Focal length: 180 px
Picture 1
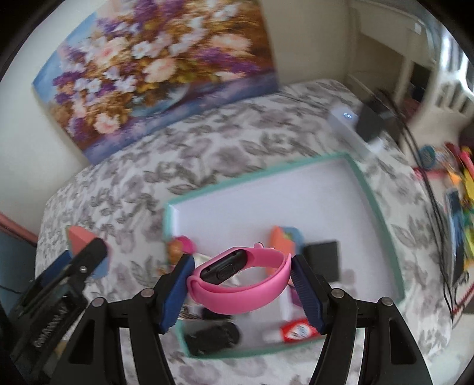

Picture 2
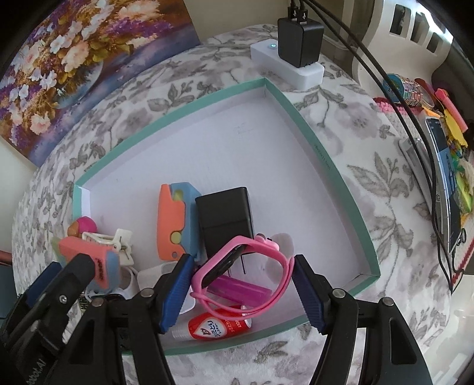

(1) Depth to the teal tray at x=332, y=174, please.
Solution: Approximately 0.144 metres.
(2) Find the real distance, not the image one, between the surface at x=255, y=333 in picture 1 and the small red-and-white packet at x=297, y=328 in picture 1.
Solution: Approximately 0.057 metres.
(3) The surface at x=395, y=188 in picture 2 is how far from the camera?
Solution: Approximately 0.150 metres.
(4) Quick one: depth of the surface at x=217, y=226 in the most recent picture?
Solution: Approximately 0.135 metres.
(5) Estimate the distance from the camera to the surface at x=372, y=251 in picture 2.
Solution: Approximately 0.117 metres.
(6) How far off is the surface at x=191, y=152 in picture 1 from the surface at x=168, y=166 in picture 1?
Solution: Approximately 0.058 metres.
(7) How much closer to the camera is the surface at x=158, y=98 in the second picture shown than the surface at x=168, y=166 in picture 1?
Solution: 0.113 metres.
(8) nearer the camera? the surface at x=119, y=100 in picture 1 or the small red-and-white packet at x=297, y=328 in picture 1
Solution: The small red-and-white packet at x=297, y=328 in picture 1.
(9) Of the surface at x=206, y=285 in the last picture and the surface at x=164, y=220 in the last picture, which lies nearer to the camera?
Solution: The surface at x=206, y=285 in the last picture.
